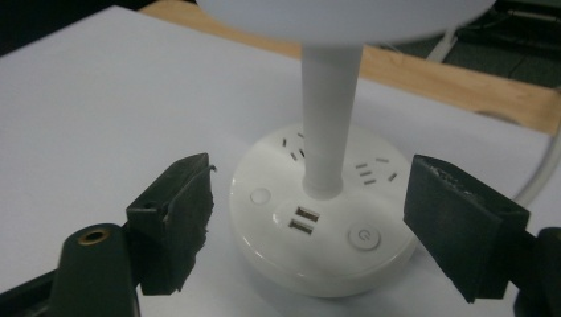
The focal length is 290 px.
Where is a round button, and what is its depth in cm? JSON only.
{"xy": [363, 233], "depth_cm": 15.2}
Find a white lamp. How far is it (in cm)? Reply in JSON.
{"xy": [324, 235], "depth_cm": 15.3}
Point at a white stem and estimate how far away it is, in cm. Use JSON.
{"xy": [330, 62], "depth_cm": 10.4}
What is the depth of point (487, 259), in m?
0.066
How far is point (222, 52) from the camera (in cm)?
34.4
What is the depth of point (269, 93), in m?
0.286
